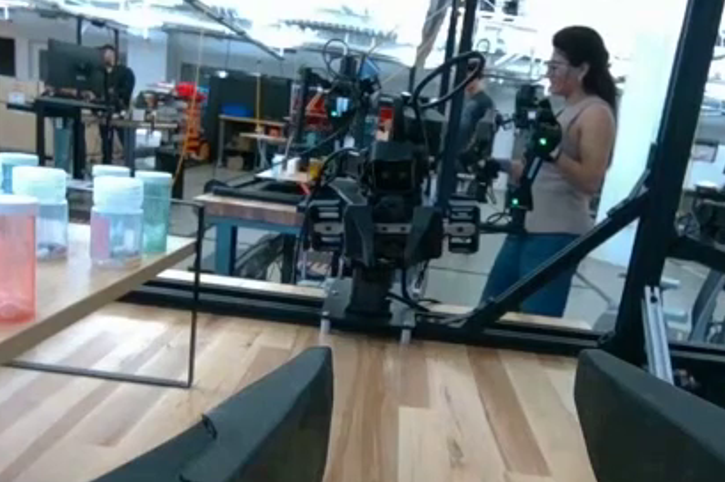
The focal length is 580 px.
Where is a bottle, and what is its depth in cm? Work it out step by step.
Position in the image: (6, 257)
Opposite edges: (6, 194), (6, 321)
Size in the image = 321 − 194 = 127 px
True size ≈ 6.4 cm
Depth = focal length × true size / size in the image = 580 × 6.4 / 127 = 29.2 cm
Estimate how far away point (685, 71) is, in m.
0.689
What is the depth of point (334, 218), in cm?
72.7
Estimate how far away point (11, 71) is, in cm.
445.1
